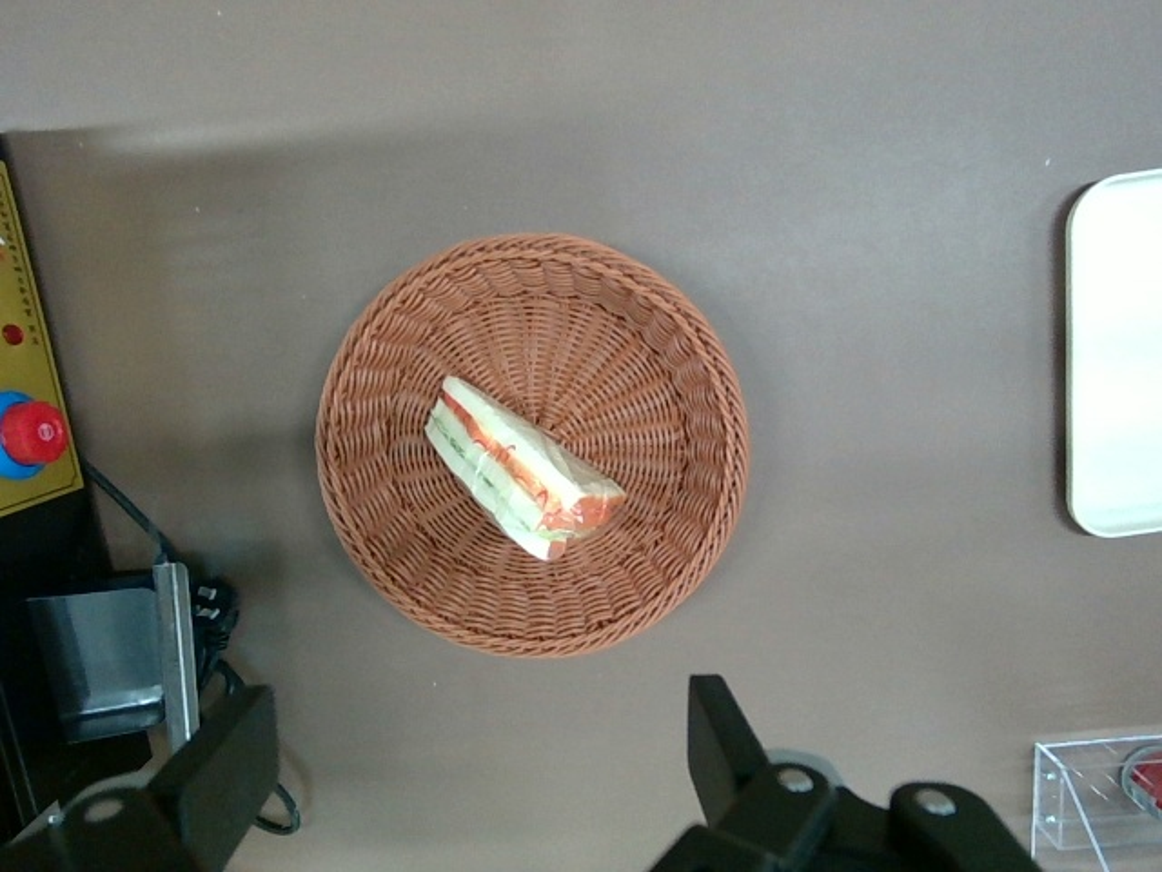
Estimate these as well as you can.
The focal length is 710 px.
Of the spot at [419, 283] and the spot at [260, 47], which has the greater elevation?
the spot at [419, 283]

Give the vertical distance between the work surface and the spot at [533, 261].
approx. 4.7 cm

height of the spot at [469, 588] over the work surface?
approx. 2.0 cm

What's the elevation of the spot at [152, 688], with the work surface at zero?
approx. 5.0 cm

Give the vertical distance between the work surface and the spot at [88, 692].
approx. 6.3 cm

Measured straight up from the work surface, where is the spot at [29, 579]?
approx. 7.6 cm

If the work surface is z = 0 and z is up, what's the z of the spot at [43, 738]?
approx. 9.6 cm

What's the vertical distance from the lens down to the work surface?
approx. 52.5 cm

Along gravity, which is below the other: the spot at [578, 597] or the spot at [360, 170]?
the spot at [360, 170]

